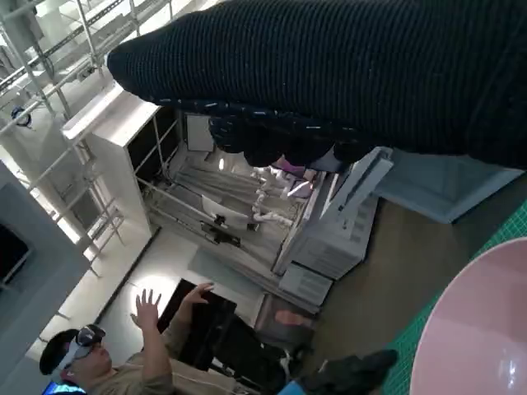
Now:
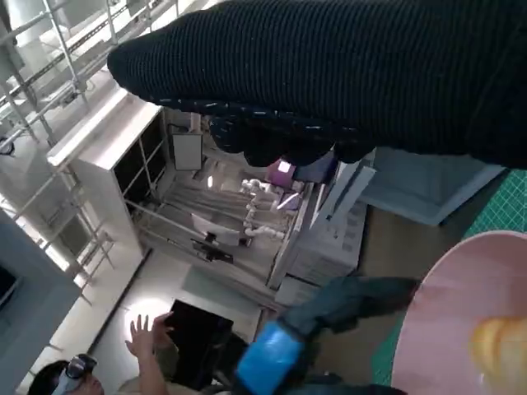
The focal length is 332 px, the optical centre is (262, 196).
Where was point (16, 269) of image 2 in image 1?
[28, 239]
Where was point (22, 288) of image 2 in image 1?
[34, 258]
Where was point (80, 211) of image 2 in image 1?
[92, 185]
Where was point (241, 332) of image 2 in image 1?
[244, 314]
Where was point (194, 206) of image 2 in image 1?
[205, 188]
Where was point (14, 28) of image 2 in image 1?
out of view
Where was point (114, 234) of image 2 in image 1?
[125, 210]
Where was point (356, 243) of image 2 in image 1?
[364, 235]
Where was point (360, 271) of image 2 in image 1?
[367, 262]
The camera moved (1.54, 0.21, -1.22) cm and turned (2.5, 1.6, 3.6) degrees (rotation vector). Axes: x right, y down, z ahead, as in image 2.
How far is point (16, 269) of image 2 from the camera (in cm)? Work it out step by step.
Match in image 1: (28, 239)
Lens distortion: small
With the camera's turn undone = (28, 239) rotated by (-2.5, -1.6, -3.6) degrees = (16, 270)
Parallax in y = 270 - 269 = 1 px, too small to triangulate
Depth ≈ 278.0 cm
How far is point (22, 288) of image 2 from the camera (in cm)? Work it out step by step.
Match in image 1: (34, 258)
Lens distortion: small
With the camera's turn undone = (34, 258) rotated by (-2.5, -1.6, -3.6) degrees = (23, 290)
Parallax in y = 290 - 288 = 2 px, too small to triangulate
Depth ≈ 297.7 cm
